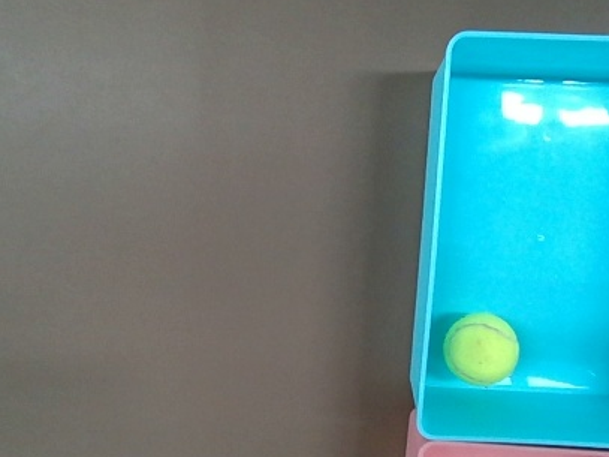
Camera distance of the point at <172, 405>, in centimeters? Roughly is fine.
57 centimeters
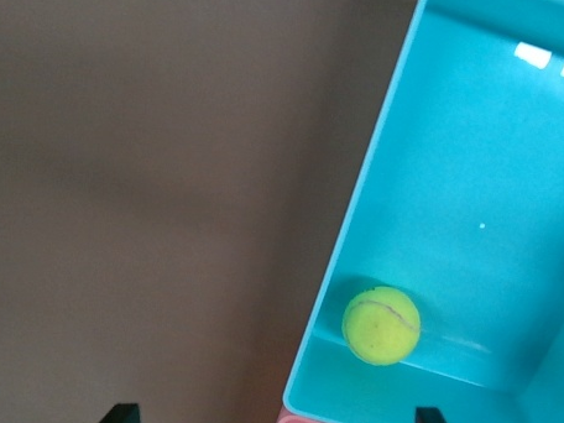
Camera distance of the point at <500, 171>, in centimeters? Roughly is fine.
37 centimeters
